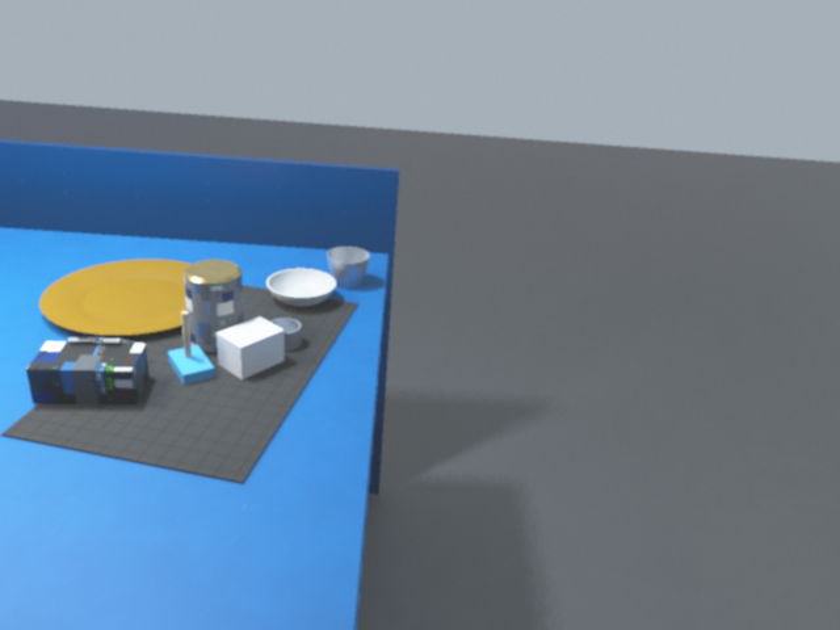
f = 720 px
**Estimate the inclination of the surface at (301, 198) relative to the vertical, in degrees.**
0

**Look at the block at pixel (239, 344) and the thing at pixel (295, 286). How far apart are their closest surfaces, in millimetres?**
107

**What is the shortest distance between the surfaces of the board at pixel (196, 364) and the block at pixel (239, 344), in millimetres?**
15

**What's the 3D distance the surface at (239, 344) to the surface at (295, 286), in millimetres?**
270

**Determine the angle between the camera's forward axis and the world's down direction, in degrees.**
63

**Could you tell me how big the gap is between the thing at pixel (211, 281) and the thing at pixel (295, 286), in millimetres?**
87

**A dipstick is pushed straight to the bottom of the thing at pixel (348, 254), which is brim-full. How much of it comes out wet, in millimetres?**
46

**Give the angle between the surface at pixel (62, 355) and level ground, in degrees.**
0

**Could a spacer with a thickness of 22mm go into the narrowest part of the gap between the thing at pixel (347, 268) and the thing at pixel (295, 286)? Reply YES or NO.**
NO.

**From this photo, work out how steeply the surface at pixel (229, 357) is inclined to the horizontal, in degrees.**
90

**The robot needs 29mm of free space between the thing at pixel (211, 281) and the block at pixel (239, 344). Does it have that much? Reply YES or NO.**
NO.

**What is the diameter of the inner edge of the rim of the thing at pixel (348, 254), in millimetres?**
67

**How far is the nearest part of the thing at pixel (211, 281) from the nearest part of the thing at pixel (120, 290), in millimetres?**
13

